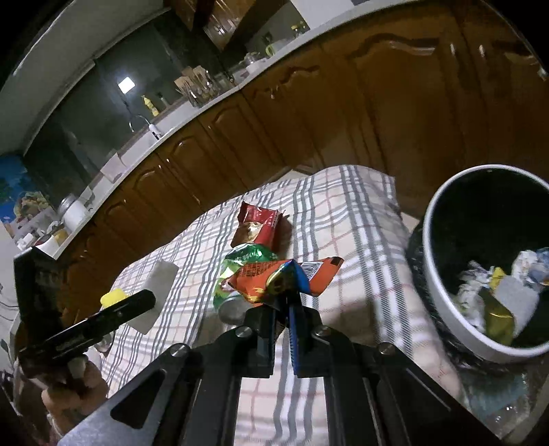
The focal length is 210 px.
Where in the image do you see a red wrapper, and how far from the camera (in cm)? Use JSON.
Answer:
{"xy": [257, 226], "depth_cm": 26.5}

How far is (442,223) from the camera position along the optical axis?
161 mm

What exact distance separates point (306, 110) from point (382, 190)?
738mm

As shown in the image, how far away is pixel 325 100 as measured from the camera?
0.686m

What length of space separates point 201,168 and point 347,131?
0.990 metres

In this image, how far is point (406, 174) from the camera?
0.626 metres

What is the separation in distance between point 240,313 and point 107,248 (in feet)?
5.274

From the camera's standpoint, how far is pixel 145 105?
1.320 meters

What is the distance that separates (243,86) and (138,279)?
1.264 meters

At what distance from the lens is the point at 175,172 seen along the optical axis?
125.4cm

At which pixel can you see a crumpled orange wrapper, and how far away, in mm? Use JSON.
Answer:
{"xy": [275, 278], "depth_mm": 99}

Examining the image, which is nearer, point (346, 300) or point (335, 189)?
point (346, 300)

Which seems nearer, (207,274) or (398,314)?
(398,314)

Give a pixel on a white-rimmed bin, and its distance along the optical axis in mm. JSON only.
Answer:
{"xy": [432, 274], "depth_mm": 127}

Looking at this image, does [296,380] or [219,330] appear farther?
[219,330]

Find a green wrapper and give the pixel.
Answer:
(247, 257)

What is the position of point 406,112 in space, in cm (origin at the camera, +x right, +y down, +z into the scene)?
(35.6, -34.5, 43.5)

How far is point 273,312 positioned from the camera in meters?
0.093

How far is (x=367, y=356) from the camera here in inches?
2.56

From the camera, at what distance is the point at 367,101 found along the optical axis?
0.527 m

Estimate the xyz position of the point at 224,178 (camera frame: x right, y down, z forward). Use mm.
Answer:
(-385, -405, 1413)
